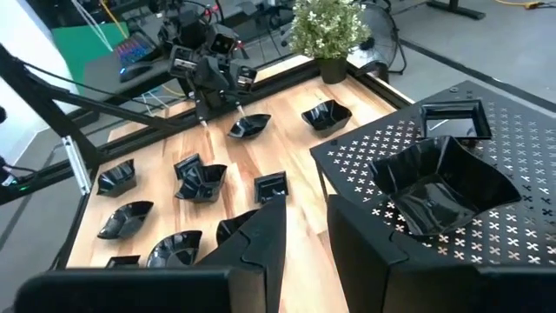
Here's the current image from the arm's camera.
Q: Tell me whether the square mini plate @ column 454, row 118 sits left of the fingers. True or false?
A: false
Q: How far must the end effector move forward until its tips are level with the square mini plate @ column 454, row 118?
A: about 21.3 centimetres
